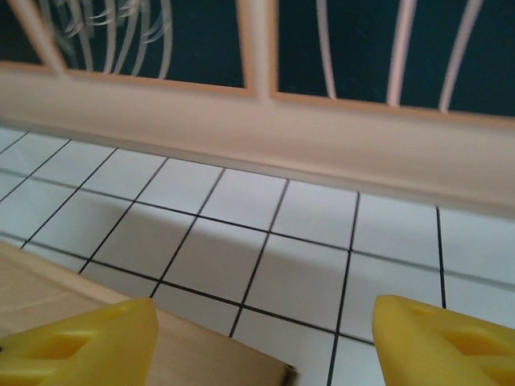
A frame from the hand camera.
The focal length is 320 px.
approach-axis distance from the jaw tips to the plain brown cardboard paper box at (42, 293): 7.4 centimeters.
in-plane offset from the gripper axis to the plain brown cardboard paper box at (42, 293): Left 13.1 centimeters; down 6.3 centimeters.
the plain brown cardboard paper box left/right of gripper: Left.
